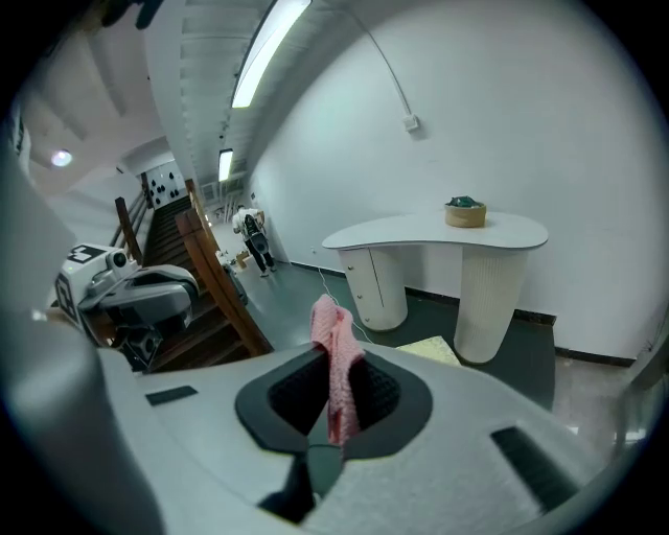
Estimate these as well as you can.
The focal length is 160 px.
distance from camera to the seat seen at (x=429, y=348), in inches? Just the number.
19.0
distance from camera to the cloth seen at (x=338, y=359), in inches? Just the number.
3.3
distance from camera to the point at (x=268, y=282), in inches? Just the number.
111.9
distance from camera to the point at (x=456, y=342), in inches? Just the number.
29.3
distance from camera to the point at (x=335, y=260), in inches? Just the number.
81.5
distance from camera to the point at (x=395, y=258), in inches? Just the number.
37.1
